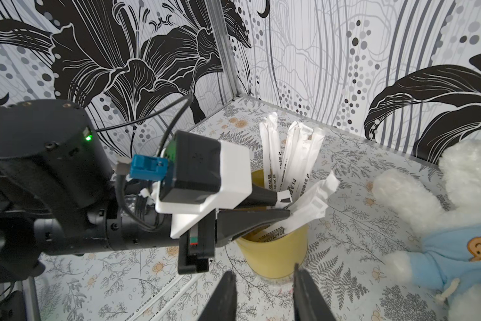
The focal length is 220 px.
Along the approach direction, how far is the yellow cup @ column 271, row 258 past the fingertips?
about 13.6 centimeters

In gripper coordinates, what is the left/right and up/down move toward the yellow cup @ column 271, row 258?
right by 0.7 centimeters, then down by 14.7 centimeters

